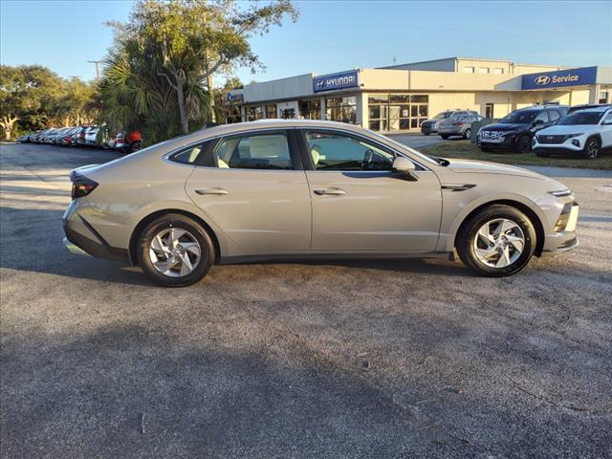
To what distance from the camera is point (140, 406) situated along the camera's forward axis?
295 cm

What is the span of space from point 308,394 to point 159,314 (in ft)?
6.10

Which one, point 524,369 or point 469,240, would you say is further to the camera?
point 469,240

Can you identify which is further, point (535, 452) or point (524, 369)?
point (524, 369)

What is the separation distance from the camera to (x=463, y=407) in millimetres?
2818

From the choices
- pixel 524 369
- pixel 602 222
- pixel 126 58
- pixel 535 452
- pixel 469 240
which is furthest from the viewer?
pixel 126 58

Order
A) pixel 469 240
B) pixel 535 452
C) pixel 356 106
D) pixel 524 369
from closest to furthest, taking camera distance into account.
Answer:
pixel 535 452 < pixel 524 369 < pixel 469 240 < pixel 356 106

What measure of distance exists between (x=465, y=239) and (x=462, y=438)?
2.52 metres

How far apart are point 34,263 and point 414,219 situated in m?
4.52

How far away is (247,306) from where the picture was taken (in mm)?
4410

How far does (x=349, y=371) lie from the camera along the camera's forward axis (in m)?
3.24

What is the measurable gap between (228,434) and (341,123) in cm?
322

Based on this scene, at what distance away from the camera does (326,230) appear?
470 cm

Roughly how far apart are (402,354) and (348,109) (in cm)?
3717

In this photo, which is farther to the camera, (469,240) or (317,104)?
(317,104)

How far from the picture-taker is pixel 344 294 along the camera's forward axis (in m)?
4.59

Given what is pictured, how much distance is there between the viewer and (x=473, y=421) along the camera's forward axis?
2691 millimetres

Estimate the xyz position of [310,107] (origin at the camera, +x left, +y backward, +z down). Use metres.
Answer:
(-0.37, -42.69, -10.57)

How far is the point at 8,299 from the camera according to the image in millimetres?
4789

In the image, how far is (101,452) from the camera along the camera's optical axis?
2.55m

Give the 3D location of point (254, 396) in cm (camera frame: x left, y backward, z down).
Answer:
(31, -300, 102)

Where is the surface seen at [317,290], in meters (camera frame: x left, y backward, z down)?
(-0.11, -4.71, 0.58)

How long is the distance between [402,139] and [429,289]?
26862 mm
